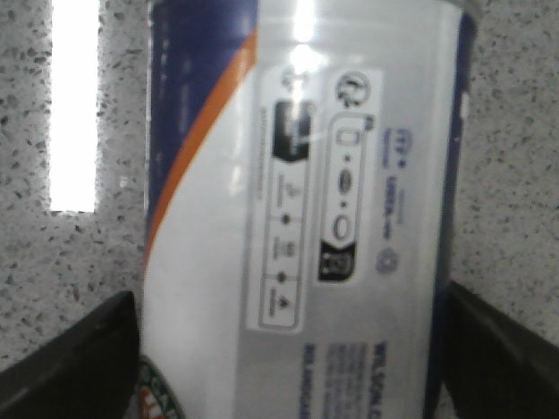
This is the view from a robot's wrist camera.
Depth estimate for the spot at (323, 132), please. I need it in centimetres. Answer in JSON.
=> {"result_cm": 7.2}
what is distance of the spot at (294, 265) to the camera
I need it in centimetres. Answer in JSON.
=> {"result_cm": 7.5}
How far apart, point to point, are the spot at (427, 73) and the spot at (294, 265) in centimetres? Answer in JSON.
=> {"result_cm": 4.0}
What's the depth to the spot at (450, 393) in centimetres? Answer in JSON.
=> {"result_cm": 10.8}
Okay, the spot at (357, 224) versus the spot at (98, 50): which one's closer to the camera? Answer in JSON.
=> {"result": "spot at (357, 224)"}
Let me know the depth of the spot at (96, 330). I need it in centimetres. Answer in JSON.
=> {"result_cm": 9.2}
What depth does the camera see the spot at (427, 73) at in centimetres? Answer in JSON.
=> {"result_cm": 7.6}
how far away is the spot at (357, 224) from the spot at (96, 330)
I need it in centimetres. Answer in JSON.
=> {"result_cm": 5.8}
